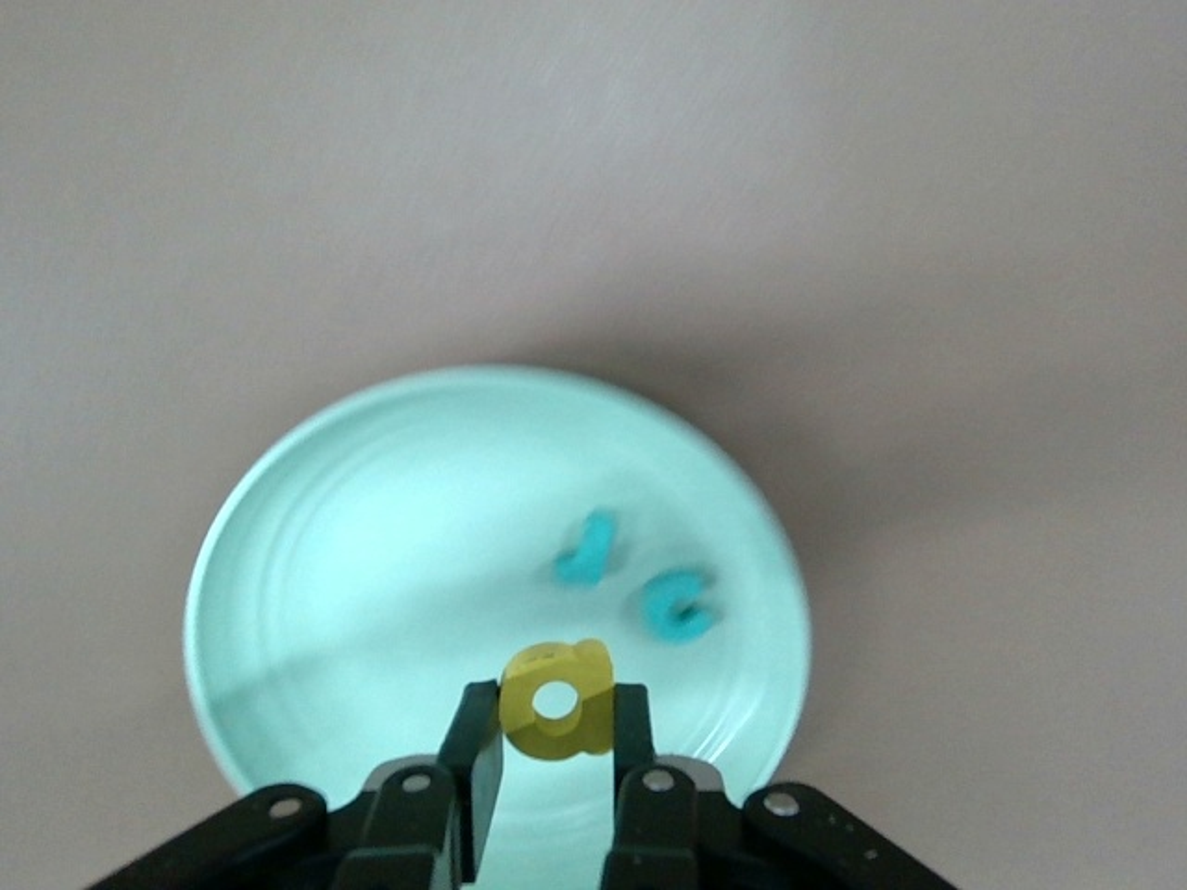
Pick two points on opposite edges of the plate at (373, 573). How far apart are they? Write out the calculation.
True size ≈ 18.8 cm
Edge pixels: (190, 589), (800, 580)
Size in the image = √((800 - 190)² + (589 - 580)²) = 610 px
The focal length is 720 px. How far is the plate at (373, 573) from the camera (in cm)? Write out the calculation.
Distance = focal length × true size / size in the image = 720 × 18.8 / 610 = 22.2 cm
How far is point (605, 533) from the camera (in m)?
0.23
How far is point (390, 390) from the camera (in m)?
0.20
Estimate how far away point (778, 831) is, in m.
0.10
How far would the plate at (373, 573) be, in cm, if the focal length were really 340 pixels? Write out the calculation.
Distance = focal length × true size / size in the image = 340 × 18.8 / 610 = 10.5 cm
